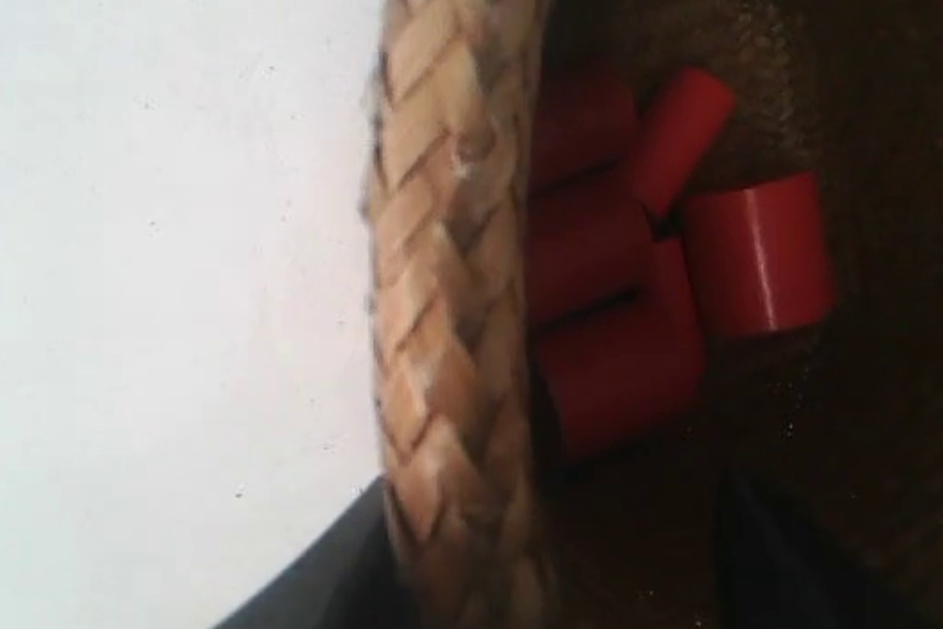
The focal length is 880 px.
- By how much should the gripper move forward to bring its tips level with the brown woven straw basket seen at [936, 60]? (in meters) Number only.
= 0.196
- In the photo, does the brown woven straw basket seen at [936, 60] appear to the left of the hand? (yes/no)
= no
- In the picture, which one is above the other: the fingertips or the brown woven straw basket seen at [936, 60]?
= the brown woven straw basket seen at [936, 60]
